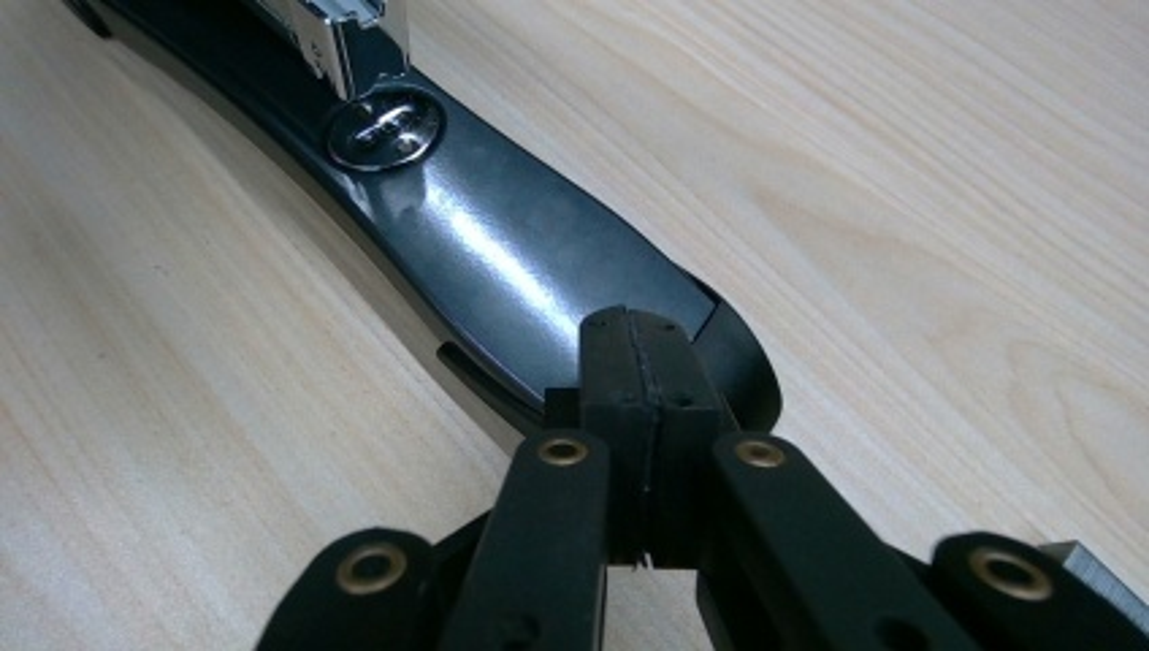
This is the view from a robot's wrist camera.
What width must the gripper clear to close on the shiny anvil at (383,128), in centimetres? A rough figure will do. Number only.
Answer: 3
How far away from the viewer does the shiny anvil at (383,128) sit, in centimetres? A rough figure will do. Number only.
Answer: 13
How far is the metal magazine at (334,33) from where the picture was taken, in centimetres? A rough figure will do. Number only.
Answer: 12
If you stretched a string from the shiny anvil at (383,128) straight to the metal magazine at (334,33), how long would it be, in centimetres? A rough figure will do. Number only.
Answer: 2
